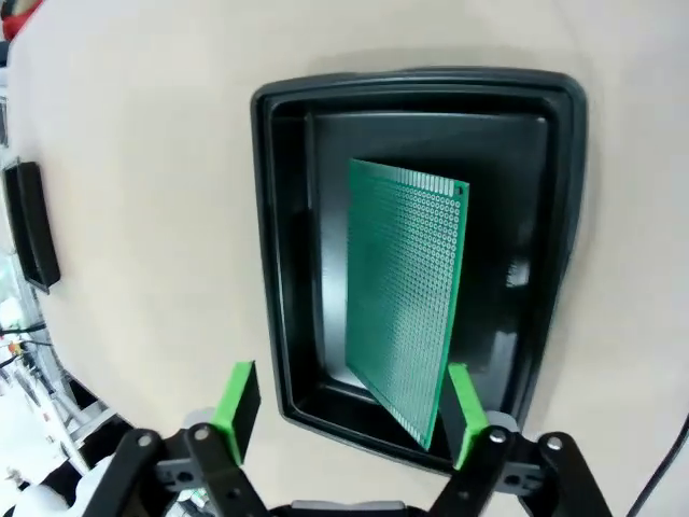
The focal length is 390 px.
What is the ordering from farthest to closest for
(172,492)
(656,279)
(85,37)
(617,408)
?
(85,37), (617,408), (656,279), (172,492)

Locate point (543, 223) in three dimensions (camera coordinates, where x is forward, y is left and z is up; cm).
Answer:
(14.3, -7.8, 1.8)

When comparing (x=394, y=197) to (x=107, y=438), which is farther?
(x=107, y=438)

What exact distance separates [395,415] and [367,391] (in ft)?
0.125

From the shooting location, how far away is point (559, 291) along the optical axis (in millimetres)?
131

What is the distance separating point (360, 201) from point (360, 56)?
0.069m

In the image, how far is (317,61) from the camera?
0.171 meters

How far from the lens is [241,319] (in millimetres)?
257

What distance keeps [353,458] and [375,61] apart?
248 mm

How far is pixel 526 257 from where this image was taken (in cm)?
15.6

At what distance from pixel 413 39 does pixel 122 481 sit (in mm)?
188

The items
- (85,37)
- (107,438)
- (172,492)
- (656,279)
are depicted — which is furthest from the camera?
(107,438)

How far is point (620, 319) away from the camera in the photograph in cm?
14.4

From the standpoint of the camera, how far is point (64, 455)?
163.0 centimetres

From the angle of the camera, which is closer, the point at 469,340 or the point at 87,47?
the point at 469,340

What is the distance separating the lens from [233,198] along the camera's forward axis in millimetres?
225

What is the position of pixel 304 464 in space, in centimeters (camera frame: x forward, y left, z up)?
(28.6, 3.6, -15.8)

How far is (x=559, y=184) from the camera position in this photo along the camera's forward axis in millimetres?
120

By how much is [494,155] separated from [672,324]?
0.115 meters

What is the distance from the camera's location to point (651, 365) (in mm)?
142

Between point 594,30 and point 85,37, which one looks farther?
point 85,37

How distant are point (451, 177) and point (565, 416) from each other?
0.136m

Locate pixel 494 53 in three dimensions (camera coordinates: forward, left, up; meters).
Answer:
(0.134, -0.060, 0.088)
